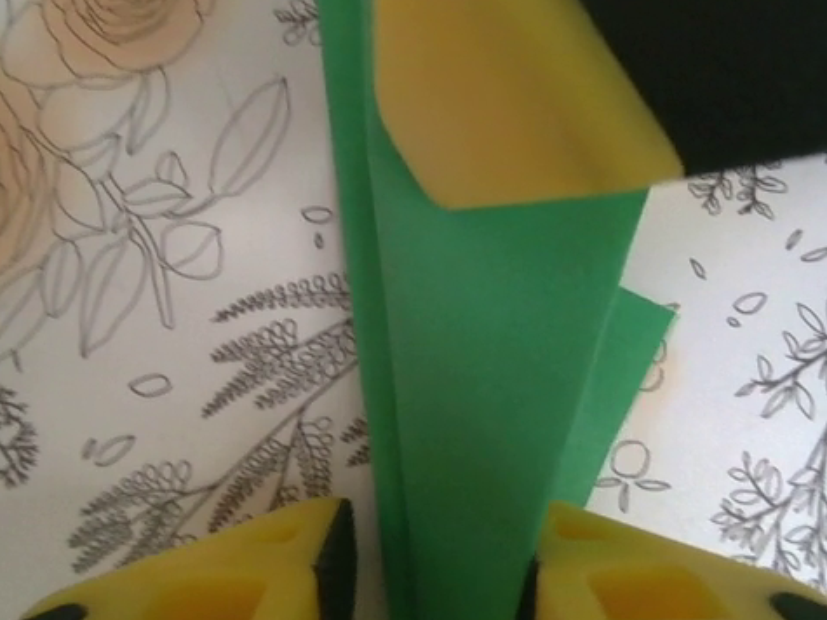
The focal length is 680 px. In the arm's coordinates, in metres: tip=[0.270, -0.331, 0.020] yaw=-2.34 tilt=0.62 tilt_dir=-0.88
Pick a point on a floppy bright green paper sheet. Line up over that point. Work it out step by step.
Floppy bright green paper sheet: at (484, 307)
Going straight down, the gripper lands at: (428, 526)
Gap right in the picture: about 0.007 m
Gap up in the picture: about 0.029 m
Picture right, in the arm's axes = (cos(yaw), sin(yaw)) = (cos(-2.34), sin(-2.34)) = (-0.696, -0.718)
Picture up, in the arm's axes = (-sin(yaw), cos(yaw)) = (0.718, -0.696)
Move = gap right * picture right + gap up * picture up = 0.007 * (-0.696, -0.718) + 0.029 * (0.718, -0.696) = (0.016, -0.025) m
Goal = tip + move = (0.270, -0.331) + (0.016, -0.025) = (0.286, -0.356) m
Distance to move = sqrt(0.016^2 + (-0.025)^2) = 0.030 m
Lined up before moving (within 0.02 m)? 0.030 >= 0.02, so no
